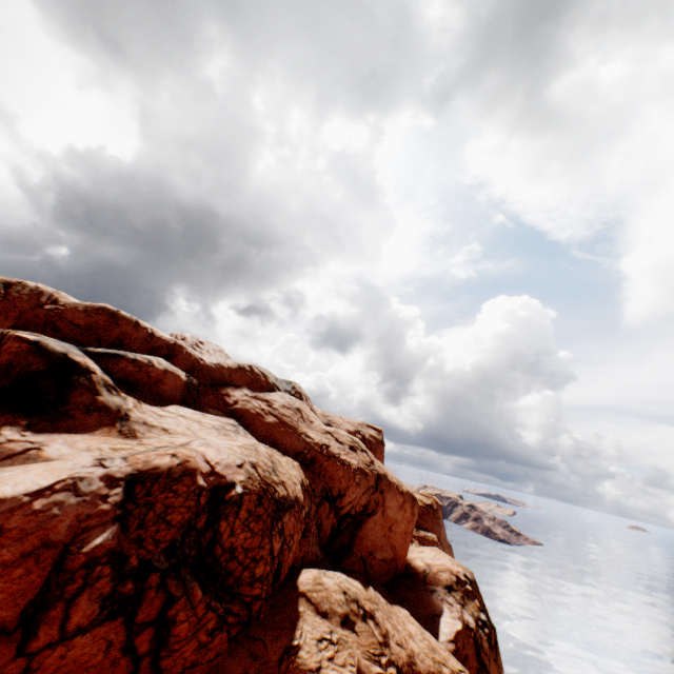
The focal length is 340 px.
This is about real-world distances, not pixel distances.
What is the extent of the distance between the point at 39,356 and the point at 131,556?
44.5 ft

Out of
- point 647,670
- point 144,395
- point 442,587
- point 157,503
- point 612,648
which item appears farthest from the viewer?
point 612,648

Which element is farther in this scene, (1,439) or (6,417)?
(6,417)

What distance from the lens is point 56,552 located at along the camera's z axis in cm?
1204

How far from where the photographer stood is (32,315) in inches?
982

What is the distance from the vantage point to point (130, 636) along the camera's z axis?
12.5 m

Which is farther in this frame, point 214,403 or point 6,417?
point 214,403

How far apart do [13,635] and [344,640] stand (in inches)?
558

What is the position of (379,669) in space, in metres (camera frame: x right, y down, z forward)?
(2.19, 17.08, 17.33)

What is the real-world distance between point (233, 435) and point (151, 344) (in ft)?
37.3

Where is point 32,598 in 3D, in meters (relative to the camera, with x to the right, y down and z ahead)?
(-10.34, 8.88, 11.43)

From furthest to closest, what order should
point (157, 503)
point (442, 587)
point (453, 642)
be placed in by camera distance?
1. point (442, 587)
2. point (453, 642)
3. point (157, 503)

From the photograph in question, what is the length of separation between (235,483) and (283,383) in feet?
68.1

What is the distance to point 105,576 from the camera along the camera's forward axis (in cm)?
1234

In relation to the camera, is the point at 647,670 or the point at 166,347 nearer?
the point at 166,347

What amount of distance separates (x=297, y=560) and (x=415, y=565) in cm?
1915

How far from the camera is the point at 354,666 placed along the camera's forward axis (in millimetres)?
16328

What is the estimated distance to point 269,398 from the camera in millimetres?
32531

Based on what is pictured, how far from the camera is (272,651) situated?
15.4 m

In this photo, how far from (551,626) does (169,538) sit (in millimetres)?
83126

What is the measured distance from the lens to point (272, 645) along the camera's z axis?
15648mm

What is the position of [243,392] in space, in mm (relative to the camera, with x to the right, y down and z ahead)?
(-8686, 5153, 31406)

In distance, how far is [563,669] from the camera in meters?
50.1
